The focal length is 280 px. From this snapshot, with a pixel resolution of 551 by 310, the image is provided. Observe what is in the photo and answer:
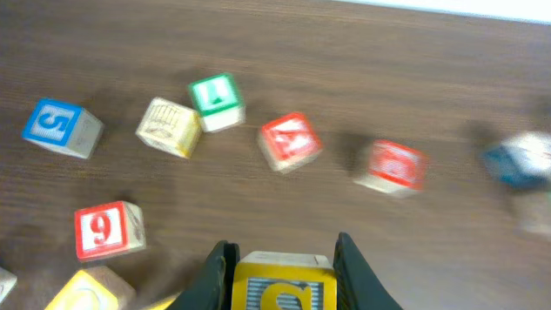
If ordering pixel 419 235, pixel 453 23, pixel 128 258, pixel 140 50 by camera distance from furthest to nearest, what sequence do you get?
pixel 453 23
pixel 140 50
pixel 419 235
pixel 128 258

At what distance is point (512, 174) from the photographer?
0.234 metres

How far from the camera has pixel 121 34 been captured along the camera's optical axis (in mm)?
255

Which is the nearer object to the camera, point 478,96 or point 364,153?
point 364,153

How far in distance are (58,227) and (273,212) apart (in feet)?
0.518

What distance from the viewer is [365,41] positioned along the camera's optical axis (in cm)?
27.7

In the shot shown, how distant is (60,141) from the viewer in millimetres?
192

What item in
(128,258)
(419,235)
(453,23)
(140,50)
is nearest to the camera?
(128,258)

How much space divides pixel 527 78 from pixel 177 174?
349mm

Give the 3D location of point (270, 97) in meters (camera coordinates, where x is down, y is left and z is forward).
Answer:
(-0.050, 0.005, 0.249)

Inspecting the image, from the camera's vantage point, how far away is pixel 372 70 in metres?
0.268

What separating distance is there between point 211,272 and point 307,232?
15.6 centimetres

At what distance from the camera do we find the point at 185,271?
0.667 ft

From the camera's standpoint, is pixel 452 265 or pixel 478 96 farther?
pixel 478 96

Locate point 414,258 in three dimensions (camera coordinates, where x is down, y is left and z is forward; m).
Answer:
(0.081, -0.110, 0.221)

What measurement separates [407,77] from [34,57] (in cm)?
33.5

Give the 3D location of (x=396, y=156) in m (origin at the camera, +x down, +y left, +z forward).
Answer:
(0.001, -0.091, 0.211)

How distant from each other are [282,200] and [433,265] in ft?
0.426

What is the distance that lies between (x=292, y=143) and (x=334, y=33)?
0.138m

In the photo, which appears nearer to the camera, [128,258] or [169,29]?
[128,258]

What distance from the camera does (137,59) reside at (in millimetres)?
249

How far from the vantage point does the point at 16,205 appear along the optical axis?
0.206 m

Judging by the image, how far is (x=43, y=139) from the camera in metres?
0.191
